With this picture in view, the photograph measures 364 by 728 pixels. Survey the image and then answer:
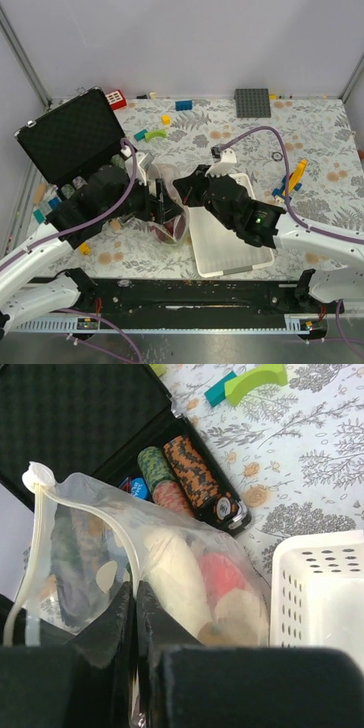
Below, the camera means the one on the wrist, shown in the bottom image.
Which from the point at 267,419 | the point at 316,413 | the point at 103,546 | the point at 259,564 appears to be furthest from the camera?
the point at 267,419

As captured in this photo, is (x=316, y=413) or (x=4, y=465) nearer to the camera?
(x=316, y=413)

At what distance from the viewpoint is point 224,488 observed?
400 millimetres

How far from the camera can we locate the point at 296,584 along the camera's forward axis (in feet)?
1.047

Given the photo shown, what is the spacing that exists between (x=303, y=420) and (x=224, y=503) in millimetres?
138

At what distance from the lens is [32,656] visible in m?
0.031

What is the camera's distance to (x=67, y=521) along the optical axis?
0.574 ft

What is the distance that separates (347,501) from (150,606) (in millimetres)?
313

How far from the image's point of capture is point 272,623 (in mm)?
273

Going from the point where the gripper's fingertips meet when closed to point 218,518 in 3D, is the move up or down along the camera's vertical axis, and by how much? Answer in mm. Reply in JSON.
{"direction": "up", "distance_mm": 54}

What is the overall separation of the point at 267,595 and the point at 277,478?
14.1 cm

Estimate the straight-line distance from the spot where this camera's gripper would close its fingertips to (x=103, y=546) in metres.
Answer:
0.039

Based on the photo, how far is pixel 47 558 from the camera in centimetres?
17.4

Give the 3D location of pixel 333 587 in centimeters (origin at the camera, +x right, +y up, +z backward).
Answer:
(14.3, -4.0, -33.5)

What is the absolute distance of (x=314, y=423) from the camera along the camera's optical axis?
405 millimetres

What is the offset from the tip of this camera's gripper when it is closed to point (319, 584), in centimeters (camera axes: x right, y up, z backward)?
(15.5, -1.8, -19.4)

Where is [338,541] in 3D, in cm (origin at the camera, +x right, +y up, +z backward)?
(11.6, 0.4, -26.4)

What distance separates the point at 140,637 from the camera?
83 mm

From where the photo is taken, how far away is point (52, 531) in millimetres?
174

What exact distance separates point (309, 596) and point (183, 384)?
0.402 m

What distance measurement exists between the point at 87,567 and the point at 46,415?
396 millimetres

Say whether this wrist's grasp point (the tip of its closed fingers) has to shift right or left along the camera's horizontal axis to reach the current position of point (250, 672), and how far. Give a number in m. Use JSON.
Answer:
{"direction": "right", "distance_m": 0.028}

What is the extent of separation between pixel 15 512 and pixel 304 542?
0.599m

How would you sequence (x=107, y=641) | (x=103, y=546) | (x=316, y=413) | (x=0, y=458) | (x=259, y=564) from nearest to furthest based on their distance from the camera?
(x=107, y=641) < (x=103, y=546) < (x=259, y=564) < (x=316, y=413) < (x=0, y=458)

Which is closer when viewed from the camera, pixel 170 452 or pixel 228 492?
pixel 228 492

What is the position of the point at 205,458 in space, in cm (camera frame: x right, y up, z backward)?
(2.9, 11.2, -42.9)

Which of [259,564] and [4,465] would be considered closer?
[259,564]
